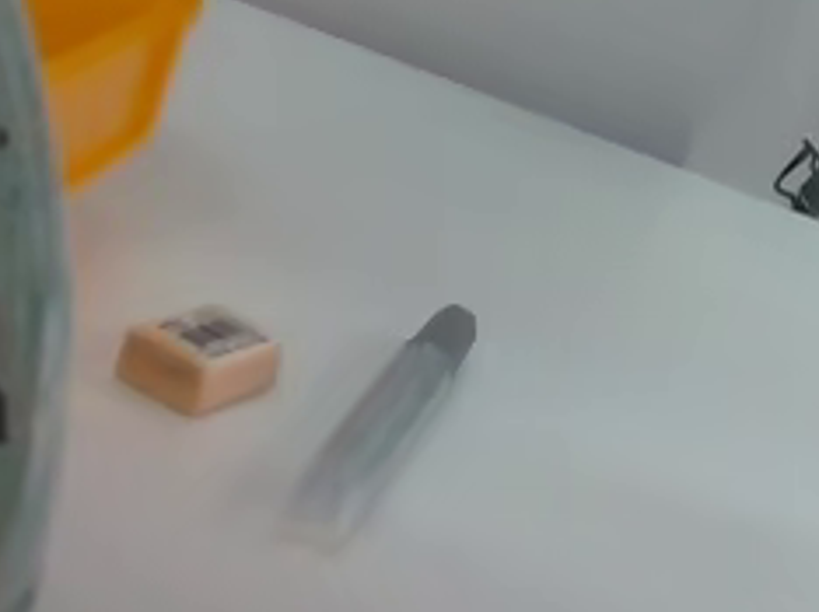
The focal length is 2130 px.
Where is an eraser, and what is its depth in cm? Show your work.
Location: (204, 358)
Endpoints: (126, 384), (274, 339)
Apparent span = √((274 − 126)² + (384 − 339)²) = 155 px
Real span ≈ 3.4 cm
Depth = focal length × real span / apparent span = 2130 × 3.4 / 155 = 46.7 cm
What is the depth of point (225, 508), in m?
0.415
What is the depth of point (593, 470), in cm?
49.2
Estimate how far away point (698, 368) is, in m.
0.581
